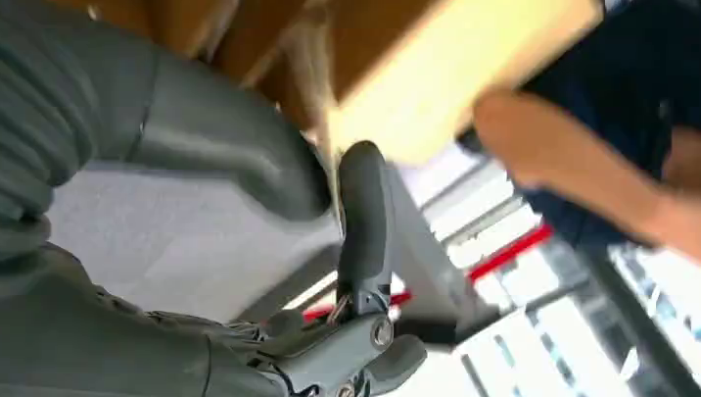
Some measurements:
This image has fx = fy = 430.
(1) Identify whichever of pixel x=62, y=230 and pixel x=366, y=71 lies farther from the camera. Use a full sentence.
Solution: Between pixel x=62, y=230 and pixel x=366, y=71, the greater distance from the camera belongs to pixel x=62, y=230.
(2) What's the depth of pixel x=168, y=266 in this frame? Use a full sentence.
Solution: The z-distance from the camera to pixel x=168, y=266 is 235 centimeters.
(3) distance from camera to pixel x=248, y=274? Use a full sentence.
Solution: The distance between the lens and pixel x=248, y=274 is 304 centimeters.
